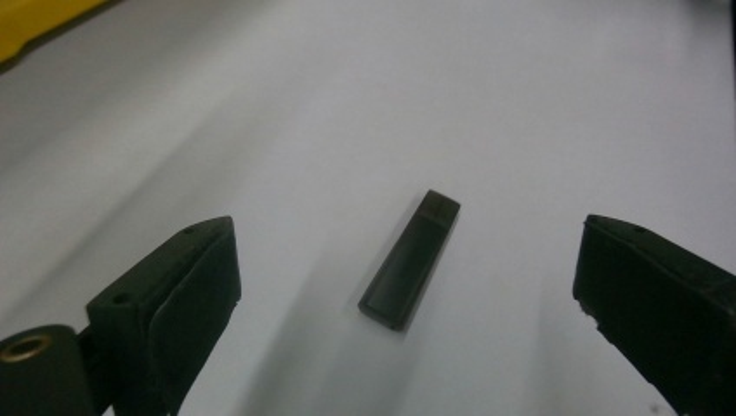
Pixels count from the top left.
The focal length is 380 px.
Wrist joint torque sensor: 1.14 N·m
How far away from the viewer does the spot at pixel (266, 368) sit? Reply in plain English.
The spot at pixel (266, 368) lies at roughly 5.1 inches from the camera.
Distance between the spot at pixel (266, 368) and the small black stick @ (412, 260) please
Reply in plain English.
The spot at pixel (266, 368) and the small black stick @ (412, 260) sit about 2.6 inches from each other.
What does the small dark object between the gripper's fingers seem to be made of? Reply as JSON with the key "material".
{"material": "plastic"}
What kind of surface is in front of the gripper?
A plain, pale grey or white surface
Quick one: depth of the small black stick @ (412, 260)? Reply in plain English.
The small black stick @ (412, 260) has a depth from the camera of 5.9 inches.
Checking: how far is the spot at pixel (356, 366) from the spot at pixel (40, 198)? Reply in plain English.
The estimated distance from the spot at pixel (40, 198) to the spot at pixel (356, 366) is 5.7 inches.
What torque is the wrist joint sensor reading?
1.14 N·m
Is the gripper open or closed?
The gripper is open.
